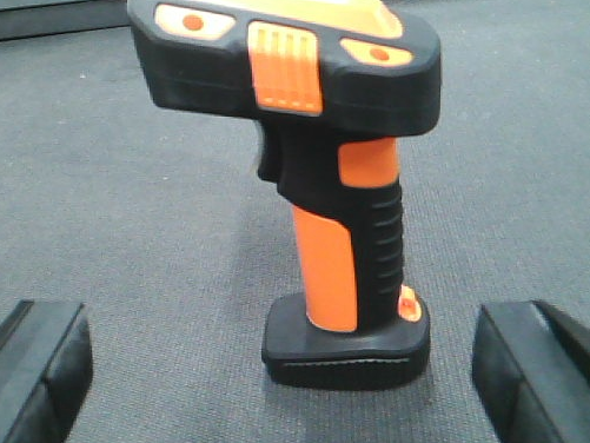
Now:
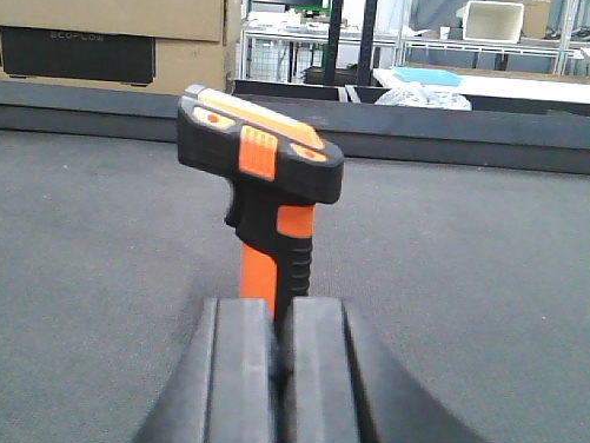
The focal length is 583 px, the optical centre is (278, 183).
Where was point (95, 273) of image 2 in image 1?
[124, 225]
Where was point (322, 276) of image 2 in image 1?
[411, 182]
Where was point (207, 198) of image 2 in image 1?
hidden
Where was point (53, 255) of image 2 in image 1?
[73, 205]
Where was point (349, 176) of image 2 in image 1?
[425, 22]
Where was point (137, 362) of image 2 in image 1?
[183, 360]
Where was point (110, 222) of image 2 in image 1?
[137, 145]
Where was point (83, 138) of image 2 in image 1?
[100, 33]
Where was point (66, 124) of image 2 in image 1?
[79, 19]
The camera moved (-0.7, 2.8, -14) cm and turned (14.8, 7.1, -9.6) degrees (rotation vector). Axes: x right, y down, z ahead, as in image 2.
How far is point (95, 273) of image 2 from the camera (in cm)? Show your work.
In image 1: (124, 225)
Lens distortion: small
Corrected for the turn = (124, 225) rotated by (-14.8, -7.1, 9.6) degrees = (15, 352)
Parallax in x = 15 - 95 = -80 px
Pixels from centre = 15 - 278 = -263 px
Depth = (focal length × move right - pixels from centre × move ahead) / parallax = (583 × (-0.7) - (-263) × (-14)) / (-80) = (-408.1 - 3682) / (-80) = -4090.1 / (-80) = 51.1 cm
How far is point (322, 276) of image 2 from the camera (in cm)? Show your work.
In image 1: (411, 182)
Lens distortion: small
Corrected for the turn = (411, 182) rotated by (-14.8, -7.1, 9.6) degrees = (326, 351)
Parallax in y = 351 - 276 = 75 px
Pixels from centre = 351 - 183 = 168 px
Depth = (focal length × move down - pixels from centre × move ahead) / parallax = (583 × 2.8 - 168 × (-14)) / 75 = (1632.4 - (-2352)) / 75 = 3984.4 / 75 = 53.1 cm
